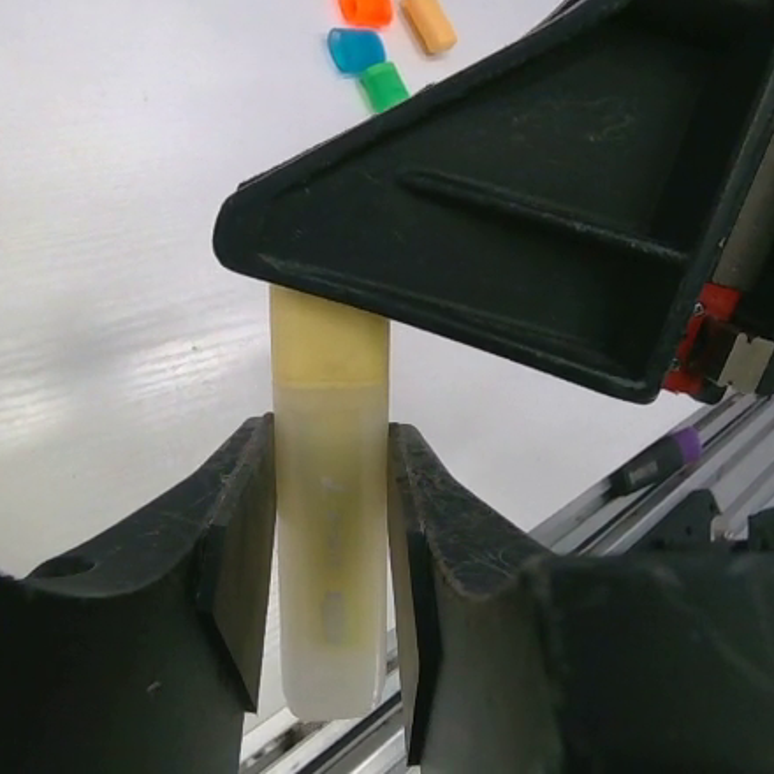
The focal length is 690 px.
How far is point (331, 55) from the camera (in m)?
0.410
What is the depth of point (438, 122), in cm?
11.5
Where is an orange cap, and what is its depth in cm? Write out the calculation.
Pixel: (365, 4)
Edge pixels: (338, 1), (390, 7)
Apparent size = sqrt((390 - 338)^2 + (7 - 1)^2) = 52 px
Physical size: about 3.4 cm
Depth = focal length * physical size / apparent size = 690 * 3.4 / 52 = 45.1 cm
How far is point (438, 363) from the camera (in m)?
0.400
